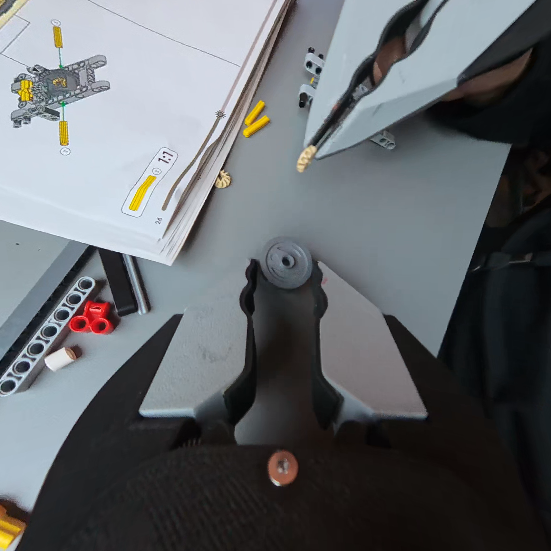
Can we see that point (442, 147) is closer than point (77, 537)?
No

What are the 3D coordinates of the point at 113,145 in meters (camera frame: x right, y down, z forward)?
(-0.089, -0.071, 0.150)

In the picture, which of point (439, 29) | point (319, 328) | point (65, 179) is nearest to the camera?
point (319, 328)

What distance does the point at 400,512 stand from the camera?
4.2 cm

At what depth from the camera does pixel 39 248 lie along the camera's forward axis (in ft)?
0.432

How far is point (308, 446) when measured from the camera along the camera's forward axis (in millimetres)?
135

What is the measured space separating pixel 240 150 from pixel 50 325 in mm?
144

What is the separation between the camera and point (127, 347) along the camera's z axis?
0.421 ft

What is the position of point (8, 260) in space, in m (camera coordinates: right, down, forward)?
(-0.124, -0.006, 0.127)

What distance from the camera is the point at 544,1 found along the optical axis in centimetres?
10.4

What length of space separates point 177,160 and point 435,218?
0.194 m

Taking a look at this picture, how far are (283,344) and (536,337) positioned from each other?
0.206m

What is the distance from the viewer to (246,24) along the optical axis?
193 mm

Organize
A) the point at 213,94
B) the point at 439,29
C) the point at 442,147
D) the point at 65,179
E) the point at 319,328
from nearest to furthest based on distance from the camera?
the point at 319,328, the point at 439,29, the point at 65,179, the point at 213,94, the point at 442,147

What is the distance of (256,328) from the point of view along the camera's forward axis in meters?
0.147

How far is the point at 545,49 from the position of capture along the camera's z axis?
0.197m

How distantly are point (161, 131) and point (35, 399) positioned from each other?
14.9cm

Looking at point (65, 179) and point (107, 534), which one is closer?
point (107, 534)

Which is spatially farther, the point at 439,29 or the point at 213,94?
the point at 213,94

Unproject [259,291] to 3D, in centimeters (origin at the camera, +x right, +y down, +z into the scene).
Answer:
(-0.9, 1.0, 15.4)

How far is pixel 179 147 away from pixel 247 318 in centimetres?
11.8

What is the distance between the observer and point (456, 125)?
24.9 cm

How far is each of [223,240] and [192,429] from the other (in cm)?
11.2
